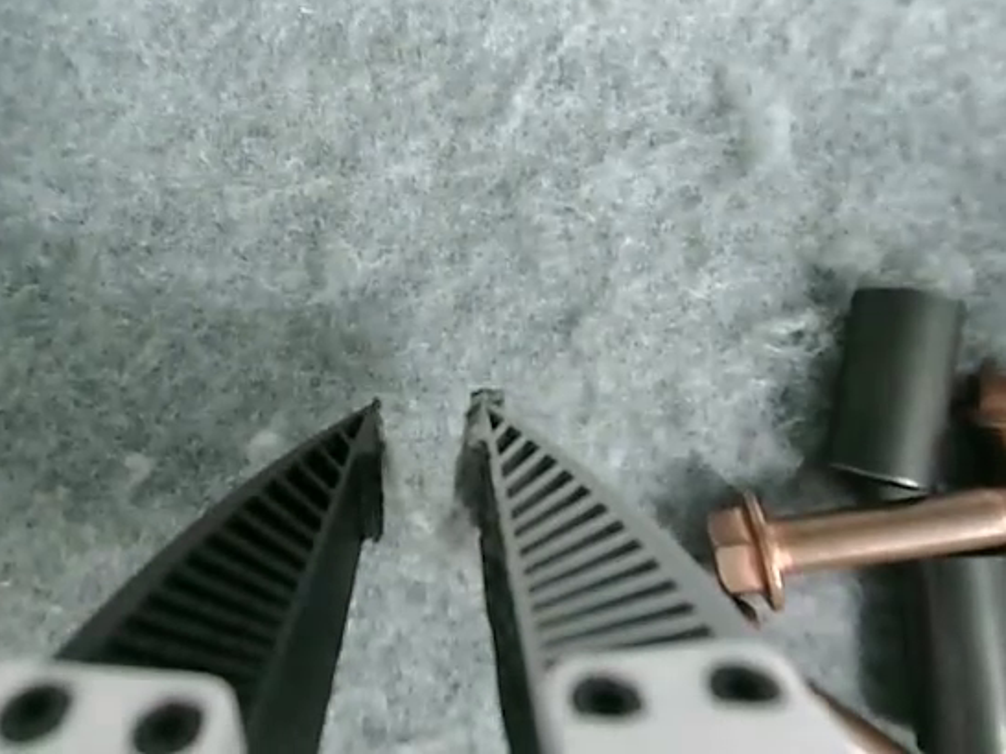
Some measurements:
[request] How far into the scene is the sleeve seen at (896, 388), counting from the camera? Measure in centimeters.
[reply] Its depth is about 13.8cm.
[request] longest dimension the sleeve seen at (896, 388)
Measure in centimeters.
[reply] Estimated 3.3cm.
